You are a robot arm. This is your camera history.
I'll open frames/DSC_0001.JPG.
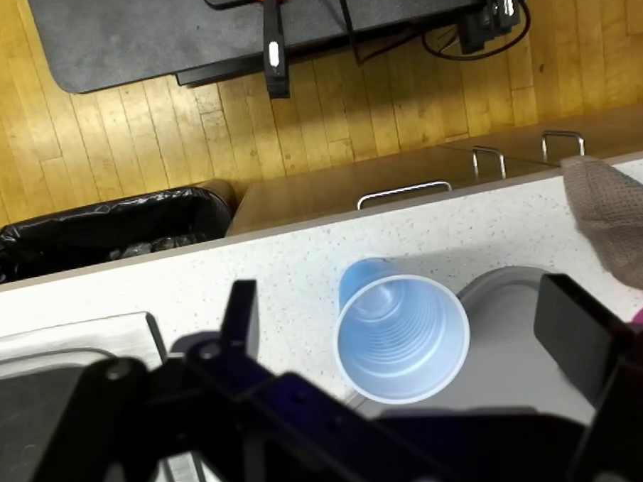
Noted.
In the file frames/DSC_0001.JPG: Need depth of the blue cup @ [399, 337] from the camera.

429 millimetres

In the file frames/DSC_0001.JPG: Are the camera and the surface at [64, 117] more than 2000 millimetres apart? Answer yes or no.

no

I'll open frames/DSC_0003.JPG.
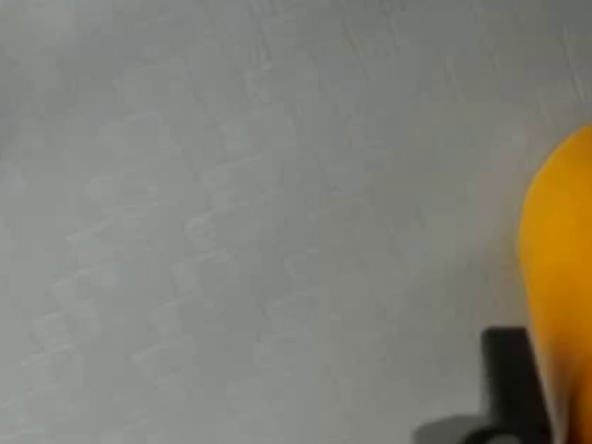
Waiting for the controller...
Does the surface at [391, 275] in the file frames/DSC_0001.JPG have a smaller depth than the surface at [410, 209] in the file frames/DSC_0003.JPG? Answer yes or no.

no

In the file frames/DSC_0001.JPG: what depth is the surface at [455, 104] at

1295 millimetres

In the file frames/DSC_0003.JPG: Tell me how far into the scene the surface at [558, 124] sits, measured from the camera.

219 millimetres

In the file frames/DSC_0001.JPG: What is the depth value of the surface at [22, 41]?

1192 millimetres

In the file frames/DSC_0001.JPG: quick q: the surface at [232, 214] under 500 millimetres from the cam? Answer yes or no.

no

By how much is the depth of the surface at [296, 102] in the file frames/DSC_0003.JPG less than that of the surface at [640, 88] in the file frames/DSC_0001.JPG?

1099 millimetres

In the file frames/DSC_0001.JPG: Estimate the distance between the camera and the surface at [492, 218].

461 millimetres

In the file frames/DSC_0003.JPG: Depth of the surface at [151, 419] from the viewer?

246 millimetres

